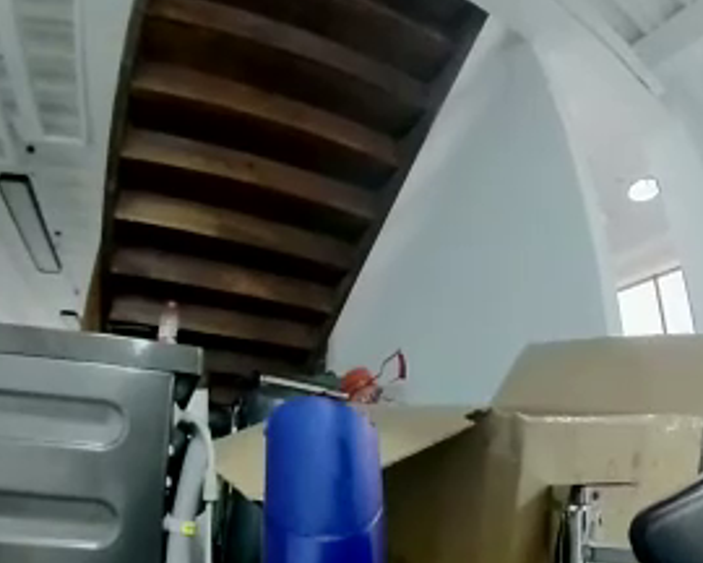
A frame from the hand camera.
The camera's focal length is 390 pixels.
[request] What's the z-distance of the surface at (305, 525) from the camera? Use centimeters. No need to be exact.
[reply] Roughly 7 cm.
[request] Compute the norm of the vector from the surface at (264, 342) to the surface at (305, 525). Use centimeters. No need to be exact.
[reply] ~214 cm
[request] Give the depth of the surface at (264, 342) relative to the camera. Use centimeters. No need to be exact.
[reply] The camera is 214 cm from the surface at (264, 342).
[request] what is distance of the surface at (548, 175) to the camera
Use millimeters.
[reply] The surface at (548, 175) sits about 1278 mm away.
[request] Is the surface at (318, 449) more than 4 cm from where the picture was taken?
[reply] yes
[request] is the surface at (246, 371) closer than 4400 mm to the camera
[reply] yes
